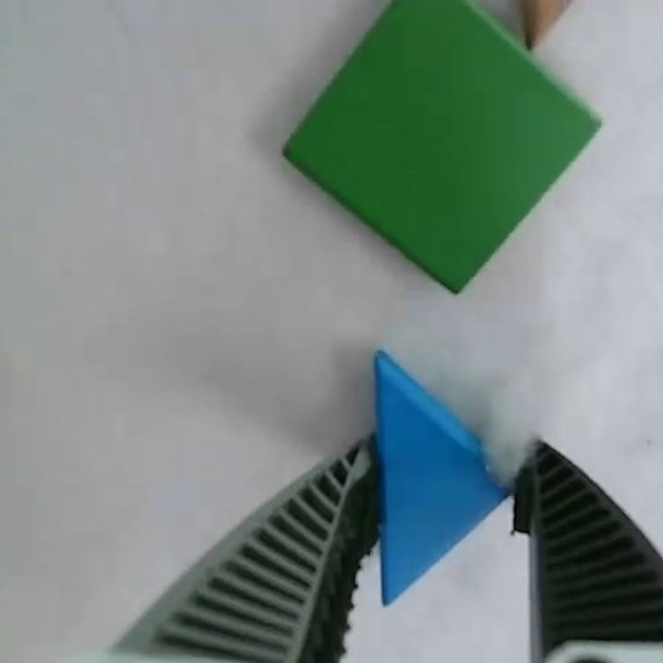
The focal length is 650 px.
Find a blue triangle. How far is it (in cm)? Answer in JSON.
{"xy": [425, 497], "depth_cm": 11.5}
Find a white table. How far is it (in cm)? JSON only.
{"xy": [127, 288], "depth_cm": 11.0}
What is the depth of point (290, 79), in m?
0.102
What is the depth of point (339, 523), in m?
0.098
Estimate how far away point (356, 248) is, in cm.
11.0
